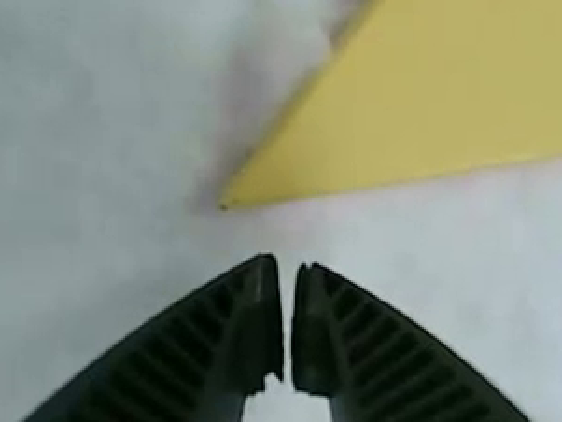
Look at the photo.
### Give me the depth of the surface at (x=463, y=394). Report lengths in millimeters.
The depth is 100 mm.

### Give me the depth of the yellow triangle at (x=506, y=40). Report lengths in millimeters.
The depth is 139 mm.

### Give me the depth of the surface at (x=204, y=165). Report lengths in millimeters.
The depth is 143 mm.

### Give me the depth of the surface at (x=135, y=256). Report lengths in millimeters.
The depth is 145 mm.

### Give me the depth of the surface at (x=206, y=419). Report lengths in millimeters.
The depth is 102 mm.

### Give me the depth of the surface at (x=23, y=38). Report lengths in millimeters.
The depth is 137 mm.

